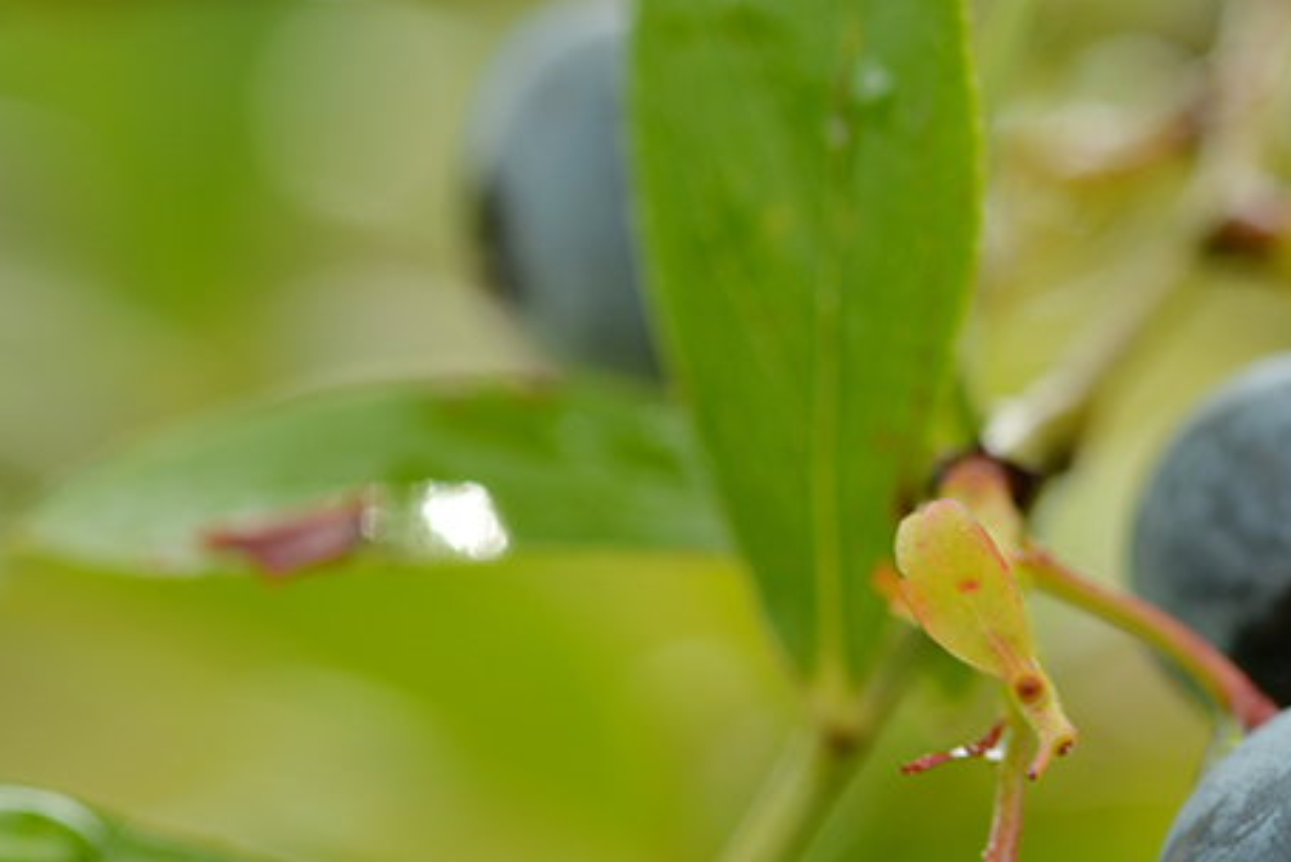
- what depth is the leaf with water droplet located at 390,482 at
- 0.100 m.
